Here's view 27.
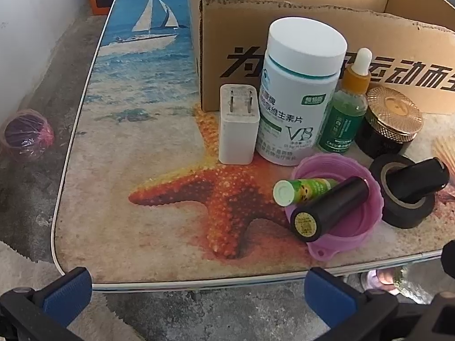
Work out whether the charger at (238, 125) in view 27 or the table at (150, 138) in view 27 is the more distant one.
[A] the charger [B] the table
[B] the table
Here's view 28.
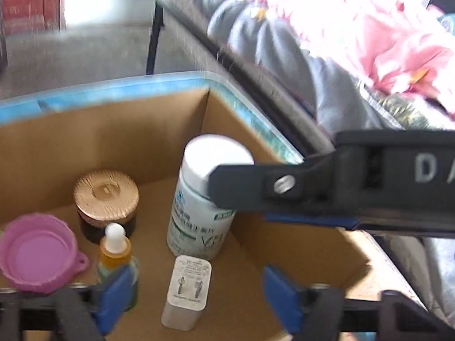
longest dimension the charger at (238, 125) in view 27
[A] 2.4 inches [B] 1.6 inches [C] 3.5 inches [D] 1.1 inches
[A] 2.4 inches
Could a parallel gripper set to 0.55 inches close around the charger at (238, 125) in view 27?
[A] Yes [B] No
[B] No
